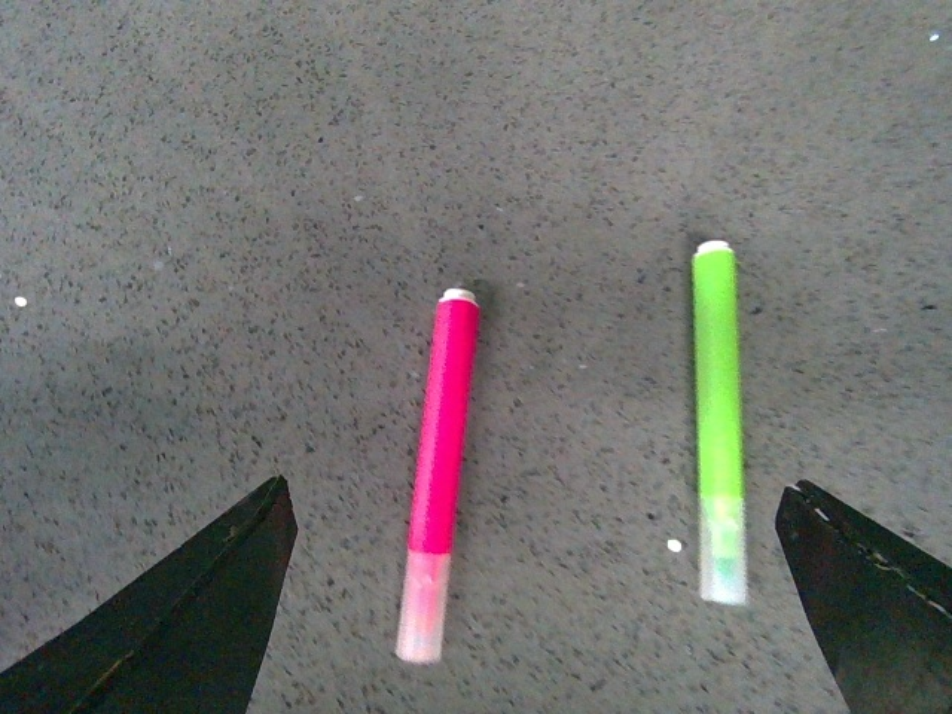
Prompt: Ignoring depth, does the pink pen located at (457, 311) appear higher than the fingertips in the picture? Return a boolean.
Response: True

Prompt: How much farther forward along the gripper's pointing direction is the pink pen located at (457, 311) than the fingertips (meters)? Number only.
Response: 0.123

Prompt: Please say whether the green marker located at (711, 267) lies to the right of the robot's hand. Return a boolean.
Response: True

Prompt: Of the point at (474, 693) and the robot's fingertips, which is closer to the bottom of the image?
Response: The point at (474, 693)

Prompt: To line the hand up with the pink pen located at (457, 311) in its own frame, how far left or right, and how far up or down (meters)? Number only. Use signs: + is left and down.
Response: +0.015, +0.023

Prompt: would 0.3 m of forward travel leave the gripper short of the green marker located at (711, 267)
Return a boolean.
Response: False

